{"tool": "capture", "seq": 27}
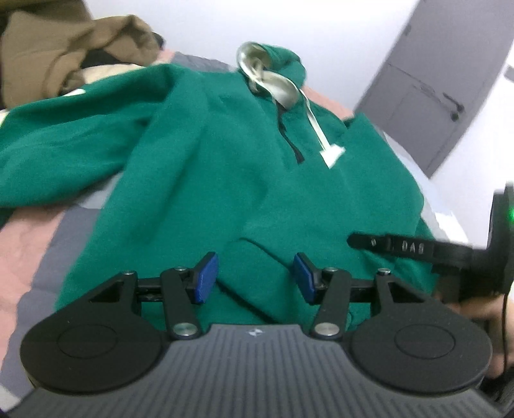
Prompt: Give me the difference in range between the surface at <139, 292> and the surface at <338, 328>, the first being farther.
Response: approx. 29 millimetres

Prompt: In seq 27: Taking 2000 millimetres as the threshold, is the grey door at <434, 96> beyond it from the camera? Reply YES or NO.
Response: NO

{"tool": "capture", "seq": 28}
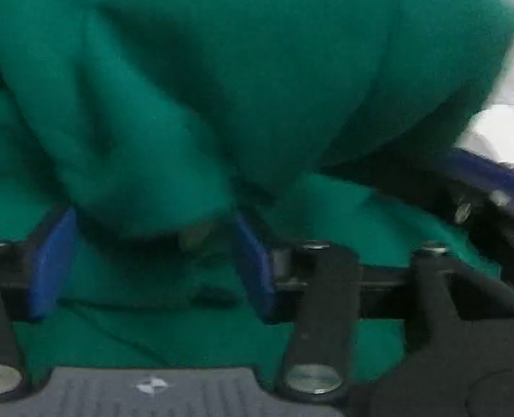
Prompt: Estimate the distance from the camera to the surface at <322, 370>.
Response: approx. 71 millimetres

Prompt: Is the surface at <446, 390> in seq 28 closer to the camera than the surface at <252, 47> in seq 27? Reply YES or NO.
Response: YES

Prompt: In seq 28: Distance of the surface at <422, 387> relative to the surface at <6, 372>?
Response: approx. 53 millimetres

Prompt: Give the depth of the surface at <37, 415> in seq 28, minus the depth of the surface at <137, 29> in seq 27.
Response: -330 millimetres

